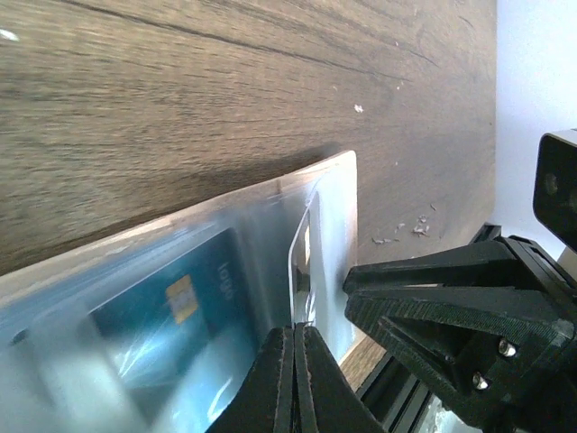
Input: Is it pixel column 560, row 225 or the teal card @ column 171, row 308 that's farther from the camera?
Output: Pixel column 560, row 225 is the more distant one.
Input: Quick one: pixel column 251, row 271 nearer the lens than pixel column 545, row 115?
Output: yes
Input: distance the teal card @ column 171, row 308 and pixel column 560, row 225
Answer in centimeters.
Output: My estimate is 15.9 centimetres.
